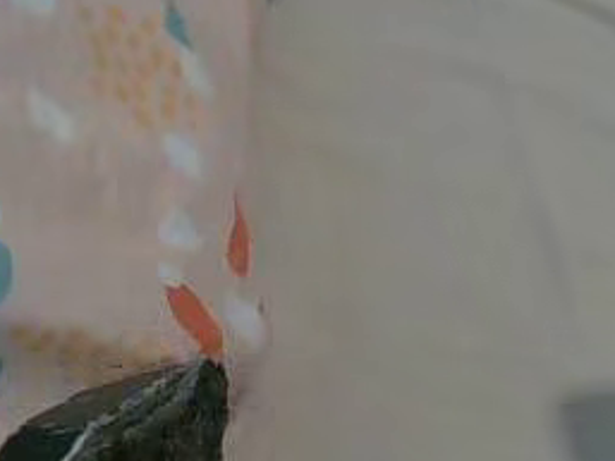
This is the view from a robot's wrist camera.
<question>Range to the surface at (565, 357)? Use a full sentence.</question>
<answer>The surface at (565, 357) has a depth from the camera of 40.4 centimeters.</answer>
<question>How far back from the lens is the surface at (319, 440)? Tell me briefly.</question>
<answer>The depth of the surface at (319, 440) is 40.7 centimeters.</answer>
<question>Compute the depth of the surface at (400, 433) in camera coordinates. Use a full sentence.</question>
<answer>The camera sees the surface at (400, 433) at a depth of 39.9 centimeters.</answer>
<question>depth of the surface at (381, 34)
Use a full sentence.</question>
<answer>In this image, the depth of the surface at (381, 34) is roughly 56.5 centimeters.</answer>
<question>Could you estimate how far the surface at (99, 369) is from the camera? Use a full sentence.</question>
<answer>Measured from the camera, the surface at (99, 369) is 30.4 centimeters away.</answer>
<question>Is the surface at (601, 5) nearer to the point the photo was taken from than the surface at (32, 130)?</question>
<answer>nope</answer>
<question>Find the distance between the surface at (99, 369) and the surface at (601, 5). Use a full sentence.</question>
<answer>The actual distance between the surface at (99, 369) and the surface at (601, 5) is close to 37.5 centimeters.</answer>
